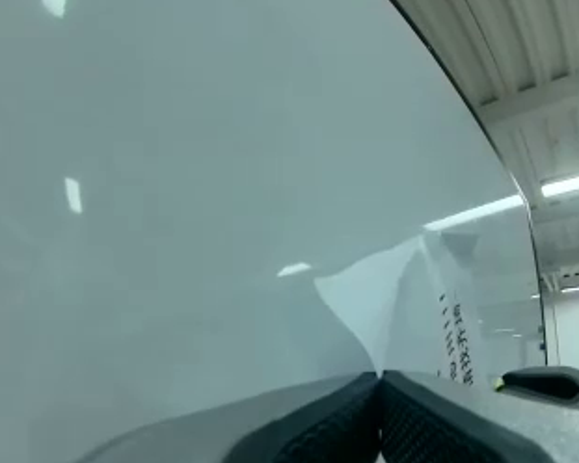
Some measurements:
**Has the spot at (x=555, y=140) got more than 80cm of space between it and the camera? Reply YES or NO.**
YES

